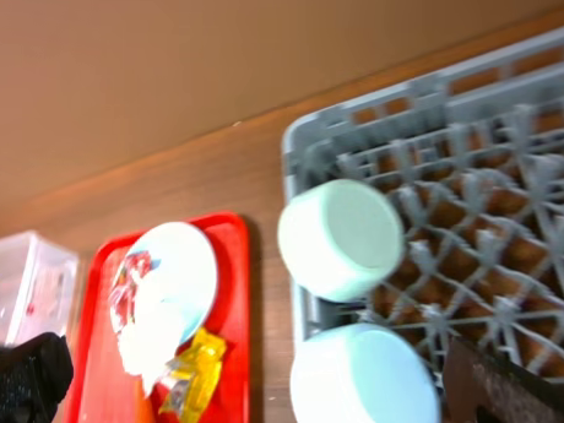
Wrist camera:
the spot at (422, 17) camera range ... 18.5 in
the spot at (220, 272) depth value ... 20.7 in
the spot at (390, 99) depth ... 16.1 in
